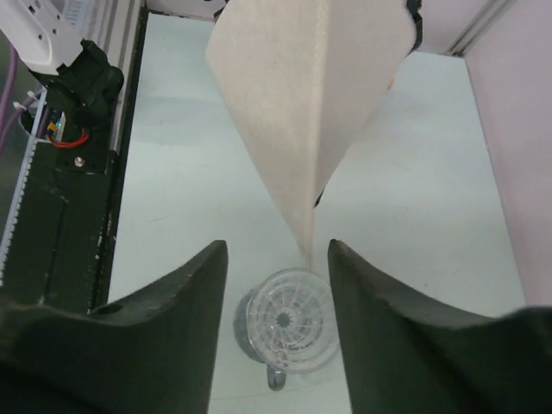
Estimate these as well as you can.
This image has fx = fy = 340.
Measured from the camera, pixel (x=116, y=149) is 55.1 cm away.
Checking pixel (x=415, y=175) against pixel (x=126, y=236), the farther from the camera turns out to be pixel (x=415, y=175).
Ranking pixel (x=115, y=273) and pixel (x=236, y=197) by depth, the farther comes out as pixel (x=236, y=197).
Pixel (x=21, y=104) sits 54.2 cm from the camera.
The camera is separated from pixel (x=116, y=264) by 49.6 cm.
